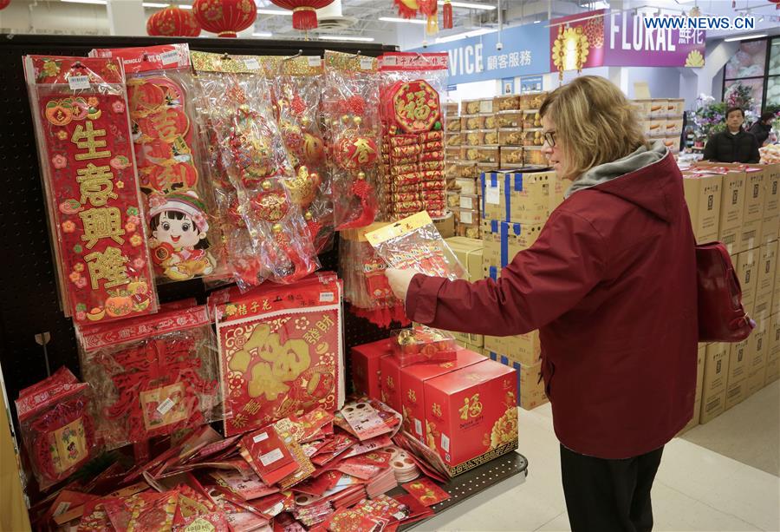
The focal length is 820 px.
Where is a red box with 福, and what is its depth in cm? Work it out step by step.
Position in the image: (471, 415)
Edges: (450, 474), (492, 361)
Apparent size = sqrt((492 - 450)**2 + (474 - 361)**2) = 121 px
Actual size ~ 36.0 cm
Depth = focal length * actual size / apparent size = 820 * 36.0 / 121 = 244.0 cm
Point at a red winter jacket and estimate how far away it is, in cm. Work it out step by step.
Position in the image: (596, 312)
Edges: (586, 190), (612, 456)
Apparent size = sqrt((612 - 586)**2 + (456 - 190)**2) = 267 px
Actual size ~ 73.2 cm
Depth = focal length * actual size / apparent size = 820 * 73.2 / 267 = 224.8 cm
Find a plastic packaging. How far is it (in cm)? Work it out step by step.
Position in the image: (92, 186)
Edges: (68, 58), (113, 318)
Apparent size = sqrt((113 - 68)**2 + (318 - 58)**2) = 264 px
Actual size ~ 65.5 cm
Depth = focal length * actual size / apparent size = 820 * 65.5 / 264 = 203.4 cm
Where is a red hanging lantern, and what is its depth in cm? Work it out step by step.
Position in the image: (173, 23)
Edges: (146, 22), (199, 24)
Apparent size = sqrt((199 - 146)**2 + (24 - 22)**2) = 53 px
Actual size ~ 29.3 cm
Depth = focal length * actual size / apparent size = 820 * 29.3 / 53 = 453.3 cm
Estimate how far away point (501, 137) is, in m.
6.658
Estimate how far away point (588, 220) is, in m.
2.140
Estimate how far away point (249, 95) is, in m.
2.310
